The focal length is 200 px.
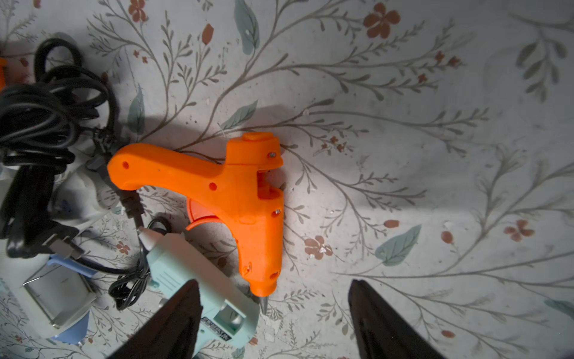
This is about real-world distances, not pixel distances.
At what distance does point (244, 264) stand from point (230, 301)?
3.7cm

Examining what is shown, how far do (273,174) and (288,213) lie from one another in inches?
1.11

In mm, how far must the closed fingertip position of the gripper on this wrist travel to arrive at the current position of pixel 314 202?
57

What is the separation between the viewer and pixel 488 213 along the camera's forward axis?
11.2cm

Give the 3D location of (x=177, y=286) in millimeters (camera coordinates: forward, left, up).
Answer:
(142, 71, -73)

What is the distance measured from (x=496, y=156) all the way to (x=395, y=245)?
6.8 cm

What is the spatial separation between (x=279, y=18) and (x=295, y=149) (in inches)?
2.62

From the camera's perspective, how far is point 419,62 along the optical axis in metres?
0.099

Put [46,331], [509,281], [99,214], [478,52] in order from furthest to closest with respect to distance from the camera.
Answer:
[46,331] → [99,214] → [509,281] → [478,52]

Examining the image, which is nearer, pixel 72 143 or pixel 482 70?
pixel 482 70

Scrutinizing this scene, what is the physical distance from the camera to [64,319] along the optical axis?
0.187 m

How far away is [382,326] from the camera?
68mm

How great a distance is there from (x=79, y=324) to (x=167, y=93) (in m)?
0.236

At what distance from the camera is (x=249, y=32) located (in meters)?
0.113

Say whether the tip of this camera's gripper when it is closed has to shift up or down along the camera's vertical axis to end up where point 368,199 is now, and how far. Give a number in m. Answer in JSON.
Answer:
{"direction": "up", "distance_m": 0.037}

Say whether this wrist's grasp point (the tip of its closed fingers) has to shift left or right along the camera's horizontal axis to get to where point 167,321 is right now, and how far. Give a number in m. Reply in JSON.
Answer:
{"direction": "left", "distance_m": 0.039}

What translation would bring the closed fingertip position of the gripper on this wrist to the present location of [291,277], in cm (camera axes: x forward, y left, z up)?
(6.1, -0.9, -2.3)

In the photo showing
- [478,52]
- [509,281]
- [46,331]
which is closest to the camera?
[478,52]

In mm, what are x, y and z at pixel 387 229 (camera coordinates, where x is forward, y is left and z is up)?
(128, -70, -32)

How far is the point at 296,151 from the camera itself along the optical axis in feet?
0.417

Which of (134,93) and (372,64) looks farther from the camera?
(134,93)

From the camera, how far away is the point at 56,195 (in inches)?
5.87

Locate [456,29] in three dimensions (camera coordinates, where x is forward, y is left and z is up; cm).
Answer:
(9.3, -8.2, 6.3)

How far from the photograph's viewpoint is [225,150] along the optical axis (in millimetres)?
139

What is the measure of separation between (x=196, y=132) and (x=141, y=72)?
51 mm

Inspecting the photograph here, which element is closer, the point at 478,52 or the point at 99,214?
the point at 478,52

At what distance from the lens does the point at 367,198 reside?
12.5cm
